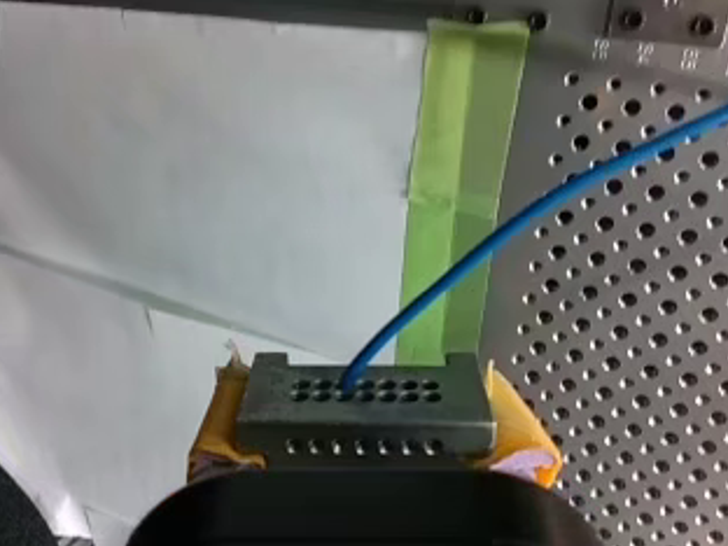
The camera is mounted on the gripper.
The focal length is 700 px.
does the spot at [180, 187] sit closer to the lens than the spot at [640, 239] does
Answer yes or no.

no

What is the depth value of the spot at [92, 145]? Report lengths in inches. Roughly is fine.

About 18 inches.

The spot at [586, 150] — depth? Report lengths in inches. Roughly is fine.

Roughly 14 inches from the viewpoint.

